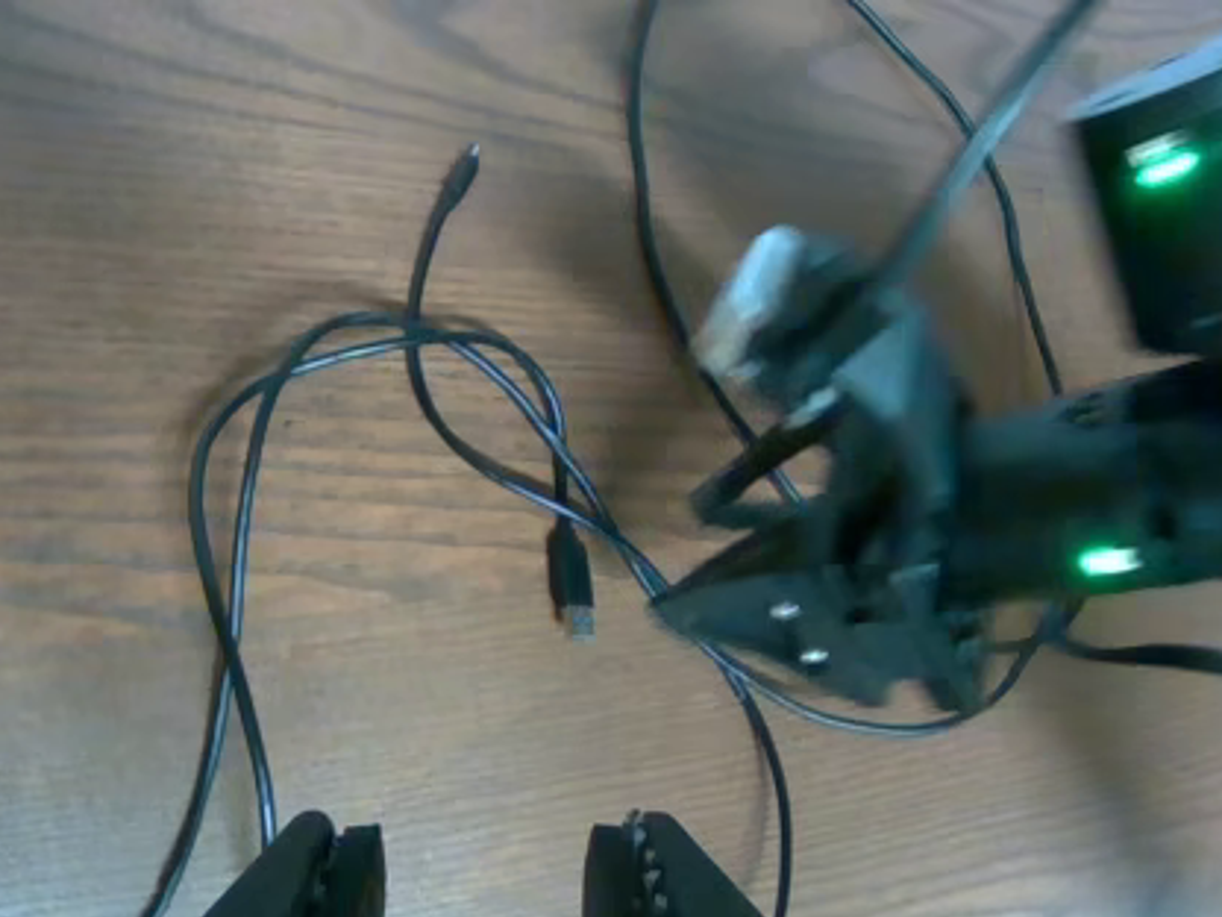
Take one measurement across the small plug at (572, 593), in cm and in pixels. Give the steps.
Real span ≈ 4.8 cm
Opposite edges: (562, 521), (579, 640)
Span in the image = sqrt((579 - 562)^2 + (640 - 521)^2) = 120 px
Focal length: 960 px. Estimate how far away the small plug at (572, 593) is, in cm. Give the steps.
Distance from the camera = focal length * real span / span in the image = 960 * 4.8 / 120 = 38.4 cm
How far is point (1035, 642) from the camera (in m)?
0.478
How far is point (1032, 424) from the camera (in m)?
0.260
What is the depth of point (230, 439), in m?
0.345
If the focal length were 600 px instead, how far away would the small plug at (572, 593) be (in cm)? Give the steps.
Distance from the camera = focal length * real span / span in the image = 600 * 4.8 / 120 = 24.0 cm
